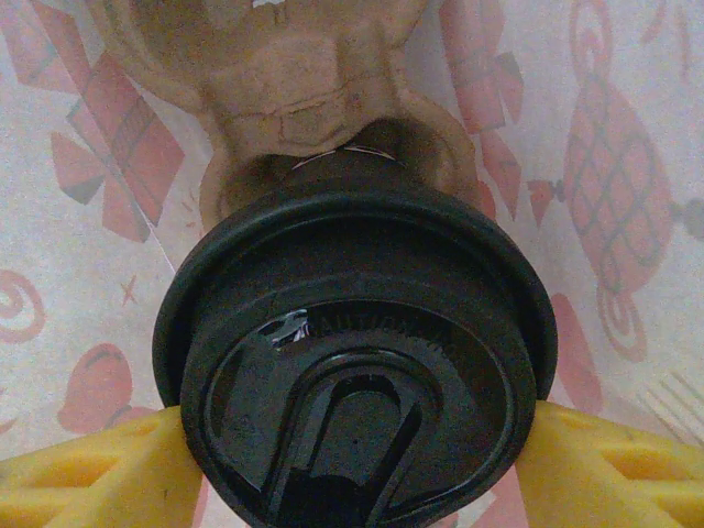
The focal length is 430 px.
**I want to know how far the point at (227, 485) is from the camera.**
0.086 m

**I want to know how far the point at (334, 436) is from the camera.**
0.079 m

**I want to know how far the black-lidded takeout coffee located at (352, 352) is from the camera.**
0.072 m

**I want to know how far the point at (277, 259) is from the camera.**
0.075 m

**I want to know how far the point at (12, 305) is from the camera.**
0.095 m

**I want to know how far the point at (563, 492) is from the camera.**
0.072 m

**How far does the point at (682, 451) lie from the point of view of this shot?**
0.068 m

